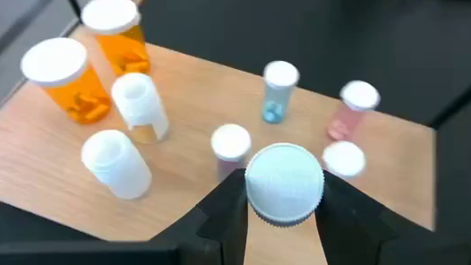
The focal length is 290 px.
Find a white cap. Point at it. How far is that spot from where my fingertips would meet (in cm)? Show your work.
Where the fingertips would meet: pixel (282, 182), depth: about 11.0 cm
White cap: pixel (54, 61), depth: about 21.6 cm
Ahead = object depth - fingertip depth = 21.6 - 11.0 = 10.6 cm
Right of the fingertips: about -16.1 cm
Down from the fingertips: about -7.2 cm
Straight-line distance = sqrt(ahead^2 + right^2 + down^2) = sqrt(10.6^2 + (-16.1)^2 + (-7.2)^2) = 20.6 cm
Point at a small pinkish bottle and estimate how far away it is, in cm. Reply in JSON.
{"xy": [358, 93], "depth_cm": 22.8}
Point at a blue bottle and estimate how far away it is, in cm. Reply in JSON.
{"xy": [281, 74], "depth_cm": 23.1}
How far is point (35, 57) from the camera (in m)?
0.21
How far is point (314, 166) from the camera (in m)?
0.10
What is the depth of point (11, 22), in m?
1.51
